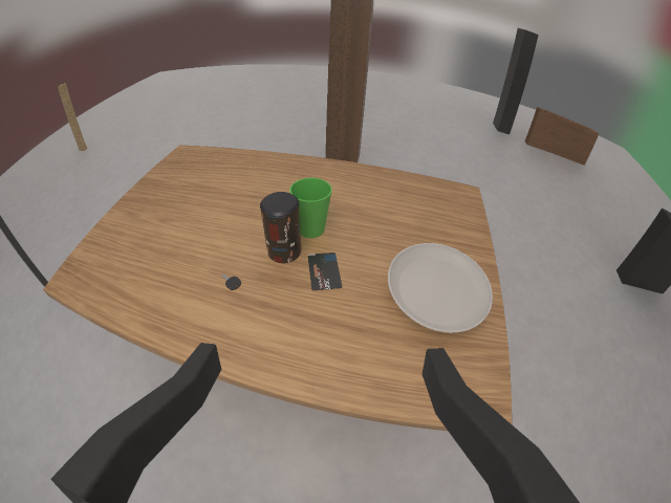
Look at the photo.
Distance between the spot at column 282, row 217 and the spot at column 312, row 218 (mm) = 97
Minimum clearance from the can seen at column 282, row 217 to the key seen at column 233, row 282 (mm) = 71
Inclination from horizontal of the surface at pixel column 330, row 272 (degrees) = 0
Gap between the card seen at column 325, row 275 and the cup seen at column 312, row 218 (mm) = 44
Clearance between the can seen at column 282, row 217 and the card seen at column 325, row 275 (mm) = 14
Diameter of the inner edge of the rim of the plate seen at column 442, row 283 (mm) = 192
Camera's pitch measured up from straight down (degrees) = 43
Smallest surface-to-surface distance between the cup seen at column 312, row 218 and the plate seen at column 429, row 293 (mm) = 153
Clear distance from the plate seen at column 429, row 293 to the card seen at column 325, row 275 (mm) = 81
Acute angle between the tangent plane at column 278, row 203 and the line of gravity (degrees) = 90
